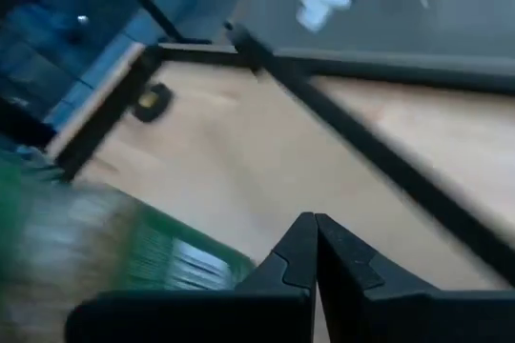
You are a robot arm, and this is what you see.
How far off is the black bar at (x=474, y=233) from the fingertips in each gripper direction (centimeters)? Answer in a sentence.
It needs 13.5 centimeters to the right, 7.2 centimeters down and 11.1 centimeters forward.
